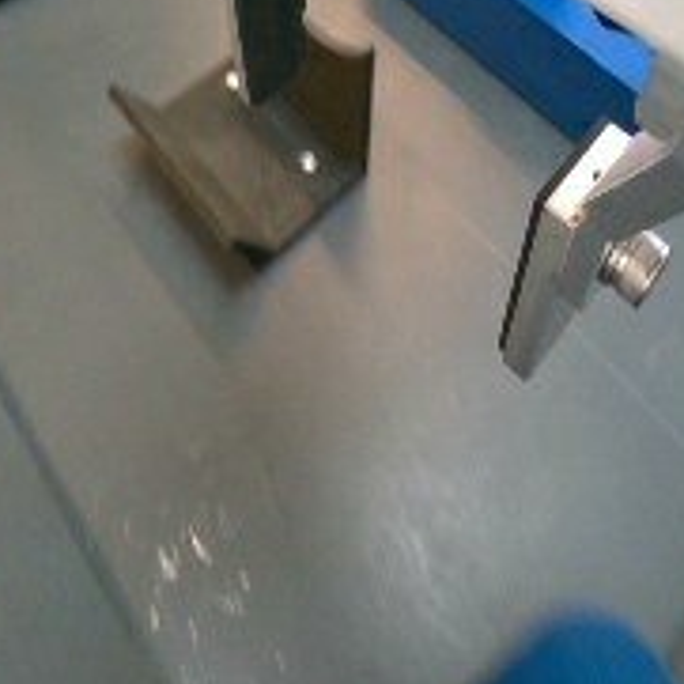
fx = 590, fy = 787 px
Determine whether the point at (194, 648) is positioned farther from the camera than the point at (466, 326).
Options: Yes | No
No
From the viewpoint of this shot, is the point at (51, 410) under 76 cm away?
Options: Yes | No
Yes
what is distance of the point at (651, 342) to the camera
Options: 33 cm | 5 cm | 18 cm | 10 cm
33 cm
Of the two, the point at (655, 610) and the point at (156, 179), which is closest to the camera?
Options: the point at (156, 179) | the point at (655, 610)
the point at (655, 610)
